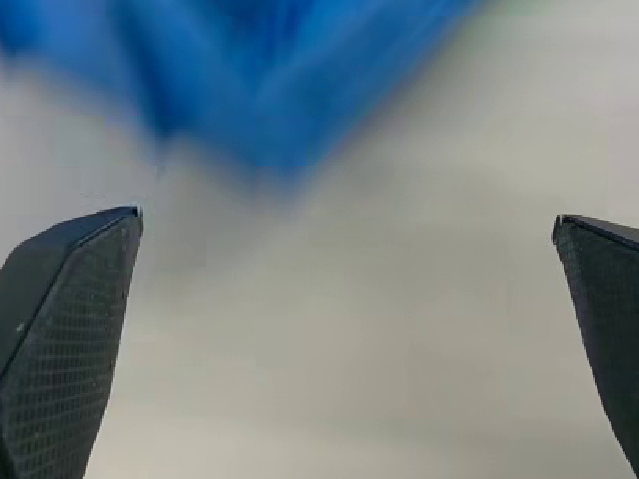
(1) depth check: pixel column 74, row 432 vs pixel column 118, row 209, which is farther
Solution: pixel column 118, row 209
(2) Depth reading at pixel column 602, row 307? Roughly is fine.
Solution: 9 cm
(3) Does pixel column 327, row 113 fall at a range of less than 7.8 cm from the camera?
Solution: nope
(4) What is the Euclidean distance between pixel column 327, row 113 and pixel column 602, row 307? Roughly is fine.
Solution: 10 cm
